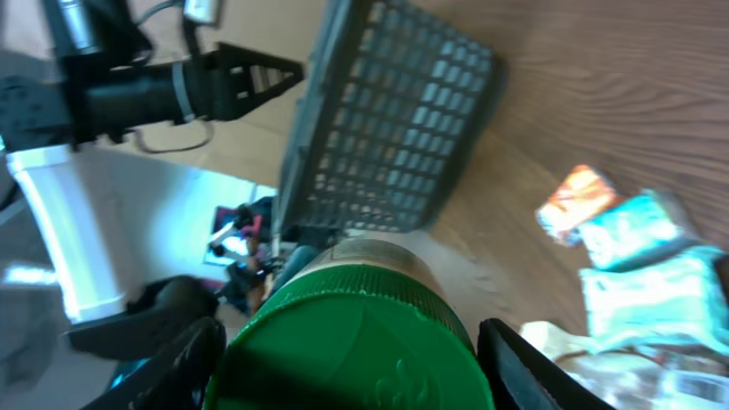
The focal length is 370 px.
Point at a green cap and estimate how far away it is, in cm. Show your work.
Location: (355, 342)
Edge pixels: (237, 337), (467, 336)
Apparent size = sqrt((467 - 237)^2 + (337 - 336)^2) = 230 px
Physical size ≈ 5.6 cm
Distance = focal length * physical size / apparent size = 370 * 5.6 / 230 = 9.0 cm
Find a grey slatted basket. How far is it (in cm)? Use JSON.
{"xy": [395, 109], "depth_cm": 54.4}
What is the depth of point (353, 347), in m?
0.09
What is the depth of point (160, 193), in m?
3.00
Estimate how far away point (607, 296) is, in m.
0.32
